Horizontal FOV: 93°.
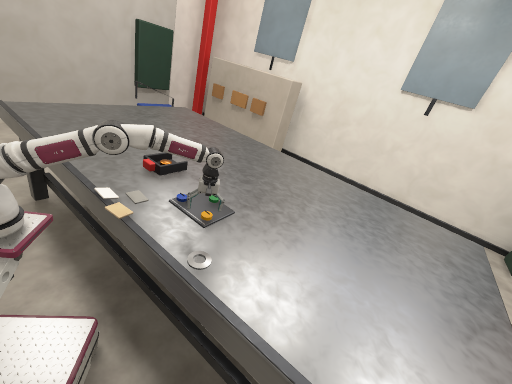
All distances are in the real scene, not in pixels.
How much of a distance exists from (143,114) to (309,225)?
6.421 ft

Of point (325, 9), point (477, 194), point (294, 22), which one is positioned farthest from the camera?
point (294, 22)

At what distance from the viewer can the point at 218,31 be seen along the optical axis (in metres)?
5.555

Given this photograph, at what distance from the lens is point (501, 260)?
344.4cm

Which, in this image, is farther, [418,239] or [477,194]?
[477,194]

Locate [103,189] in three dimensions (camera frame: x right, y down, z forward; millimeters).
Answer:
(-709, -12, 1122)

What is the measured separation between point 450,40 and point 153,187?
4.372m

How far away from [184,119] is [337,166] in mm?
3218

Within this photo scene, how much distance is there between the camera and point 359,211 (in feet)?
5.424

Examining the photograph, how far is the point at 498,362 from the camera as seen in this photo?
85.3 centimetres

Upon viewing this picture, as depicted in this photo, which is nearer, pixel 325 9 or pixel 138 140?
pixel 138 140

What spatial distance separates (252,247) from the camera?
1.056 m

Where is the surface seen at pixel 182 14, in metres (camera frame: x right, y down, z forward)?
(-1.490, -3.599, 4.889)

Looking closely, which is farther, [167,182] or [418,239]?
[418,239]

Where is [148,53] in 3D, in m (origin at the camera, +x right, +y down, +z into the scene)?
(-1.968, -2.536, 4.415)

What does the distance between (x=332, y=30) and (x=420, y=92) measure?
5.983 feet

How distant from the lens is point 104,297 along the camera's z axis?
61.70 inches

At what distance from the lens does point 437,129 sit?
3.698m

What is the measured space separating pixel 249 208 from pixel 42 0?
13.933 feet

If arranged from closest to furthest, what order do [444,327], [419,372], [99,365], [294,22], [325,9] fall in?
[419,372], [444,327], [99,365], [325,9], [294,22]

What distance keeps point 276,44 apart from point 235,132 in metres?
3.227

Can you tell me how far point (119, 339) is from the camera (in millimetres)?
1380

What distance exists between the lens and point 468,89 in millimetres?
3362
